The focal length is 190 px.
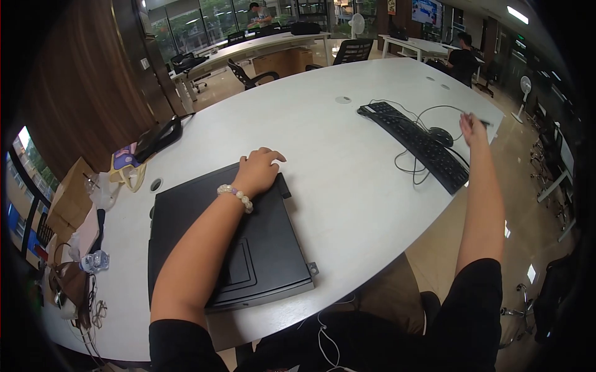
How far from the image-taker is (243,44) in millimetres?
2060

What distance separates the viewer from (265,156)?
1.190ft

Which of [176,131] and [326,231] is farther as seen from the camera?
[176,131]

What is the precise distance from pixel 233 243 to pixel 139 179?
0.60 meters

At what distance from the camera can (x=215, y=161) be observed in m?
0.58

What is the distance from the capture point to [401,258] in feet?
1.84

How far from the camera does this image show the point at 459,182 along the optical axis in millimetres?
377

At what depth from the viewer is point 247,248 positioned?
0.942 feet

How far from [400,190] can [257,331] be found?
44.3 cm

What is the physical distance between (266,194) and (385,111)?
526mm

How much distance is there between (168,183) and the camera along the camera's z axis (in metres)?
0.54

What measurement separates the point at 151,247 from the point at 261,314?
0.867 ft

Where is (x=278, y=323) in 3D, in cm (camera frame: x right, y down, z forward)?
(-3.3, 25.2, 27.9)

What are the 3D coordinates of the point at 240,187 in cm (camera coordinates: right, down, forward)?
(-9.1, 0.2, 30.1)

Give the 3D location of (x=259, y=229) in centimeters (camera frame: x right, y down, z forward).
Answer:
(-6.1, 7.2, 30.6)

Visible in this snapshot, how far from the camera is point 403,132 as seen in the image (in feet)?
1.67

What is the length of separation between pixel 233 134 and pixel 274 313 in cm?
57.8

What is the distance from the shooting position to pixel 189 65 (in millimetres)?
1785

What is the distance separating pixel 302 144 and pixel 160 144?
2.011 feet
